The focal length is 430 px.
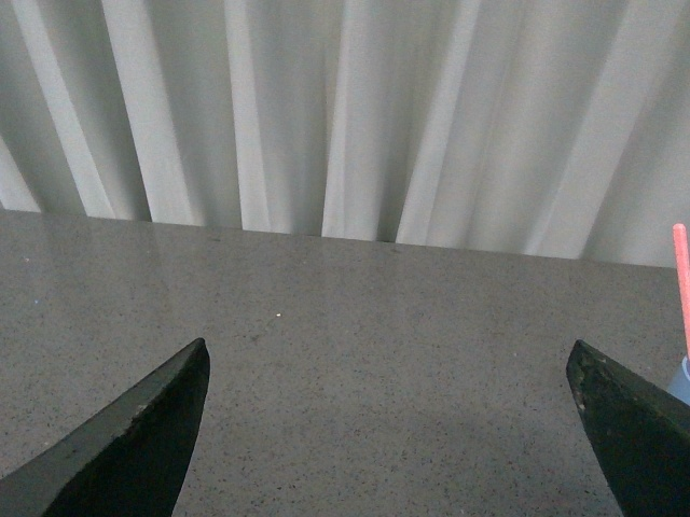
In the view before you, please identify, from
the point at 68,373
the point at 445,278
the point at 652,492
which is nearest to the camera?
the point at 652,492

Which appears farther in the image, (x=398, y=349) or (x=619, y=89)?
(x=619, y=89)

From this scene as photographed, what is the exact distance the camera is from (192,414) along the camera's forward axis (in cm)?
9.0

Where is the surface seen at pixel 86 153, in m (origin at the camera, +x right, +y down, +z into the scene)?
(-0.391, -0.169, 0.648)

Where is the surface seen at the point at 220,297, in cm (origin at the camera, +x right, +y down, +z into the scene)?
(-15.8, 4.2, 54.8)

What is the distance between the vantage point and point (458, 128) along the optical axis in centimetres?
56.3

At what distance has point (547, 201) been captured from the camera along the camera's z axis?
24.05 inches

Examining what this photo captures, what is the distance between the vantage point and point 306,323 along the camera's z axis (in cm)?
50.8

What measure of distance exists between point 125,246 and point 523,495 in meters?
0.615

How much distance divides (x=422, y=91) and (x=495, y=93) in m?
0.092

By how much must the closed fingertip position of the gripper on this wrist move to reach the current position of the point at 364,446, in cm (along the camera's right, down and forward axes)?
(0.9, 13.5, 26.7)

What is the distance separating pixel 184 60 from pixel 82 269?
1.052 feet

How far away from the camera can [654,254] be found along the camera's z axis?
63.1cm

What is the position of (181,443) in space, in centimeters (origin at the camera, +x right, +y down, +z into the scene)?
(-3.3, 3.6, 8.6)

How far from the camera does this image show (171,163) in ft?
2.108

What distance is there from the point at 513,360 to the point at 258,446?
27.9cm

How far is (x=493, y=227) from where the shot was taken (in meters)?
0.650

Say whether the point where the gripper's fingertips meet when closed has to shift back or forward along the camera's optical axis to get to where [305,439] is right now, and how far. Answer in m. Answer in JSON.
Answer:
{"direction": "forward", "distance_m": 0.271}

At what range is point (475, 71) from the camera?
1.713ft

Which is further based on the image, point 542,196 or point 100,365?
point 542,196

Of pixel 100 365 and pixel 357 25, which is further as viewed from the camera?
pixel 357 25

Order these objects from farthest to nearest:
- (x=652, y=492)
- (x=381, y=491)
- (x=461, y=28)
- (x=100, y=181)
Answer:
(x=100, y=181)
(x=461, y=28)
(x=381, y=491)
(x=652, y=492)

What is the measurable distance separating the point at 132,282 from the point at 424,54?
0.481 m

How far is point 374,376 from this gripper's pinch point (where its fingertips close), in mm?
351

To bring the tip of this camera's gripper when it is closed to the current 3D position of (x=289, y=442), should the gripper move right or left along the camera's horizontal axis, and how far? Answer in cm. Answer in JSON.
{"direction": "left", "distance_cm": 5.6}

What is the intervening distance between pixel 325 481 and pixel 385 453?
57 millimetres

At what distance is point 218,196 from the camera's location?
699mm
